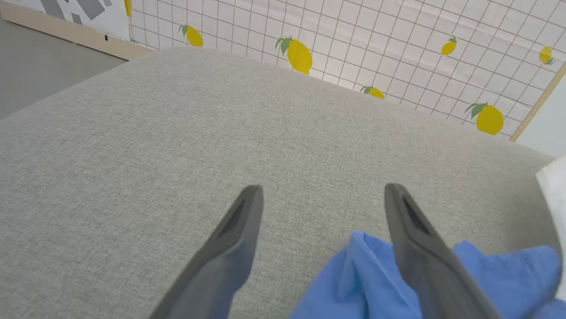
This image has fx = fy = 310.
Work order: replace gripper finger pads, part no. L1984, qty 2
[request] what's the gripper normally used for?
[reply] Grasping and moving objects.
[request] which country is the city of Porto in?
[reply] Portugal.
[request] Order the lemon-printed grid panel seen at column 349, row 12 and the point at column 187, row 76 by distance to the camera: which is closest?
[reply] The point at column 187, row 76
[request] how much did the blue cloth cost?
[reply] Can't tell from the photo.
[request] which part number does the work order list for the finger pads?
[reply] The work order lists part number L1984.
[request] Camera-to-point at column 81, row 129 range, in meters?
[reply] 0.258 m
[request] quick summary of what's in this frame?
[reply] Two dark gripper fingers hover over a grey surface with a crumpled blue cloth on it, and a white grid panel with lemon prints runs along the back.
